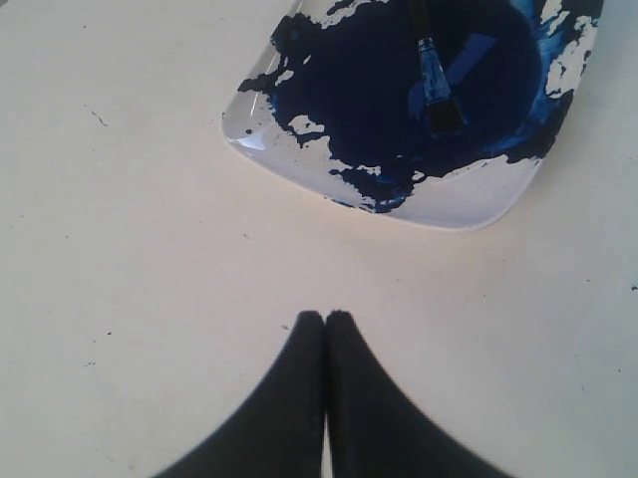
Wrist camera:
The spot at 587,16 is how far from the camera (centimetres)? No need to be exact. 34
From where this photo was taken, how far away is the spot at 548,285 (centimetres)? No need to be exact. 29
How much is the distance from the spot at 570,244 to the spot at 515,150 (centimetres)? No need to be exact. 7
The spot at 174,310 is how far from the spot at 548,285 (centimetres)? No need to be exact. 24
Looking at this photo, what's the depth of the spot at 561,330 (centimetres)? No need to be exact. 28
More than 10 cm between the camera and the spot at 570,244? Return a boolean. true
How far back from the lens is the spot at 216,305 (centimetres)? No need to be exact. 34
